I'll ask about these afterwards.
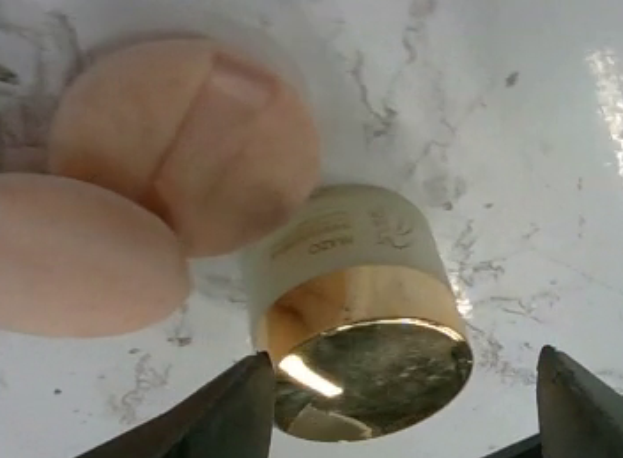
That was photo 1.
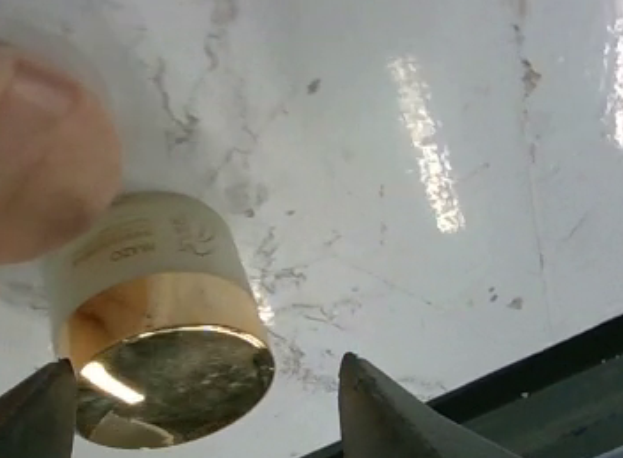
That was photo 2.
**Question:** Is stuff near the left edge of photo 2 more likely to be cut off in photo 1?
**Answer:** No

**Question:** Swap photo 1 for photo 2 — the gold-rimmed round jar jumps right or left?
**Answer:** Left

